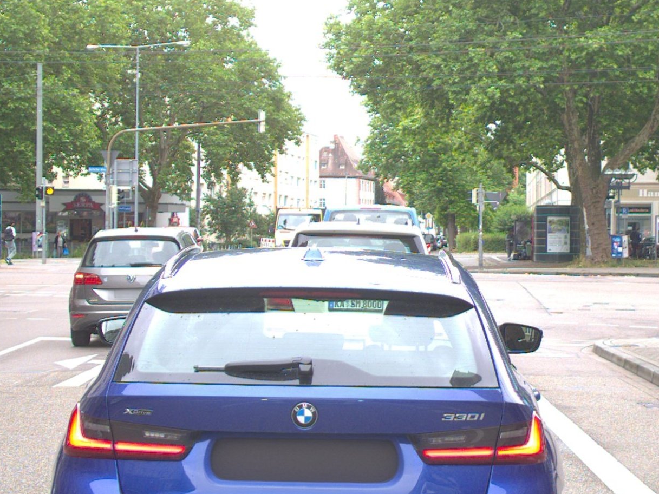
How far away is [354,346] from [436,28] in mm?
65276

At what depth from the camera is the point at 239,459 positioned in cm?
578

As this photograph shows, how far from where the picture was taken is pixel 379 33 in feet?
238

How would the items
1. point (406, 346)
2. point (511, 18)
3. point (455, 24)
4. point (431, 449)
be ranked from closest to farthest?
point (431, 449)
point (406, 346)
point (455, 24)
point (511, 18)

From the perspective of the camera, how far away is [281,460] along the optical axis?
584 cm

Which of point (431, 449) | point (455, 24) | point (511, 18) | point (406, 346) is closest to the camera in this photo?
point (431, 449)

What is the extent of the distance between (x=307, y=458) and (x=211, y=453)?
30 centimetres

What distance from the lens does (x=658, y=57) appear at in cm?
6807

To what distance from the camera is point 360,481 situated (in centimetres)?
580

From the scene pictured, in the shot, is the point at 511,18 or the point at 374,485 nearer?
the point at 374,485

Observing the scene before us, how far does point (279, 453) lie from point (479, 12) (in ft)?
210

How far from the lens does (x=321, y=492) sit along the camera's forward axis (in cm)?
576

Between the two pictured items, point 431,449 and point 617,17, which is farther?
point 617,17

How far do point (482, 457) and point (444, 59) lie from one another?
64681 mm

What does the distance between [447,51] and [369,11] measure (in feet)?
18.7

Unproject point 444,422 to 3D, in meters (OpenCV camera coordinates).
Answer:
(0.36, 0.54, 5.76)

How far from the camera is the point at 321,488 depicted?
5.82 metres

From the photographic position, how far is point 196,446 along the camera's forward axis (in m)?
5.74

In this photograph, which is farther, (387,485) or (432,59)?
(432,59)

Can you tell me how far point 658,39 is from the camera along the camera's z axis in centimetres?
6980

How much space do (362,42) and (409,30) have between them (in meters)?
1.90

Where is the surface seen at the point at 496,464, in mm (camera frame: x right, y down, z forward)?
(523, 677, 5787)

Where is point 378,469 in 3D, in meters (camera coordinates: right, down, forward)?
(0.15, 0.70, 5.85)
